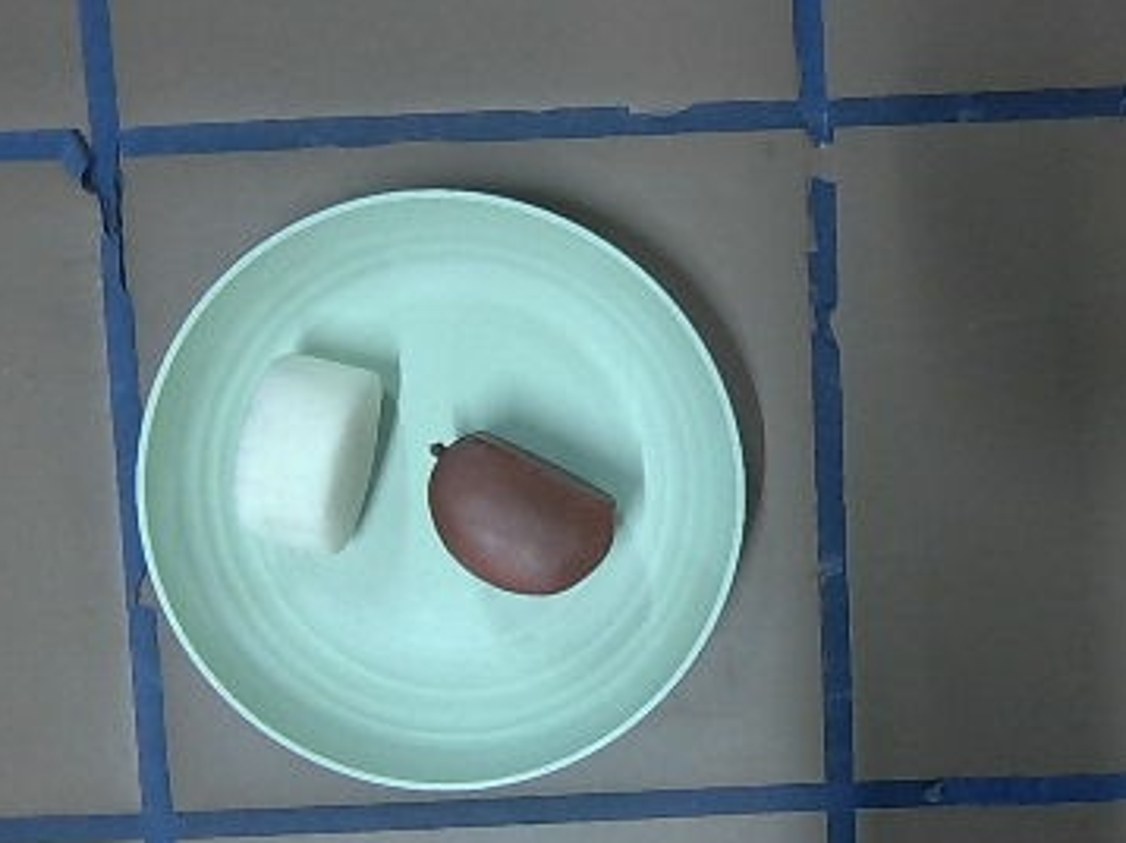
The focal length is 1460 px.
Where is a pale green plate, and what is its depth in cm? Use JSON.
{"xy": [410, 674], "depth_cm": 50.8}
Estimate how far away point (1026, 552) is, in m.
0.513
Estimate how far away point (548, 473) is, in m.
0.477
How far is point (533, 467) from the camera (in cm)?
47.3
